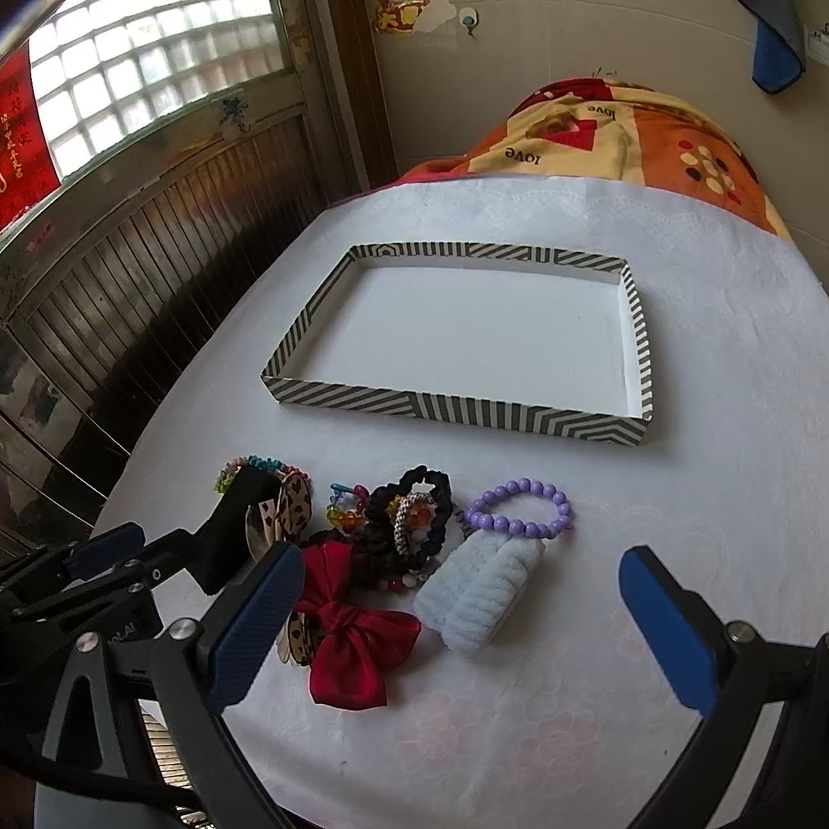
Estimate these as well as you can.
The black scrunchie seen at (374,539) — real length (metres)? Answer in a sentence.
Judging from the image, the black scrunchie seen at (374,539) is about 0.080 metres long.
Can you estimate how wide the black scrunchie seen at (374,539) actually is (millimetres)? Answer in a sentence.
The width of the black scrunchie seen at (374,539) is 53 millimetres.
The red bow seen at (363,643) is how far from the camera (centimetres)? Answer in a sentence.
Along the camera's viewing axis, the red bow seen at (363,643) is 20.3 centimetres out.
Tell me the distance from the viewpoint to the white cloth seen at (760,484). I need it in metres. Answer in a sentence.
The camera is separated from the white cloth seen at (760,484) by 0.253 metres.
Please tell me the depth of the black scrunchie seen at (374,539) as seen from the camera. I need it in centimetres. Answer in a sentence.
Along the camera's viewing axis, the black scrunchie seen at (374,539) is 23.7 centimetres out.
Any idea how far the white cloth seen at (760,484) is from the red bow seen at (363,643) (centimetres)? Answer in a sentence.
The estimated distance from the red bow seen at (363,643) to the white cloth seen at (760,484) is 32.2 centimetres.
